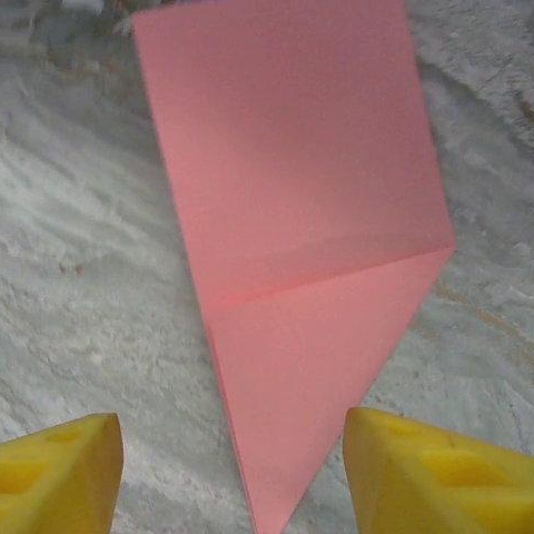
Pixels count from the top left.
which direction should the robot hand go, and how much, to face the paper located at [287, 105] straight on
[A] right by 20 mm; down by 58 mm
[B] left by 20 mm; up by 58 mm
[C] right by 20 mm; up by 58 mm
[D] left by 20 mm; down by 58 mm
[C] right by 20 mm; up by 58 mm
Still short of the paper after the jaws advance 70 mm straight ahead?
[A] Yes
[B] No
[A] Yes
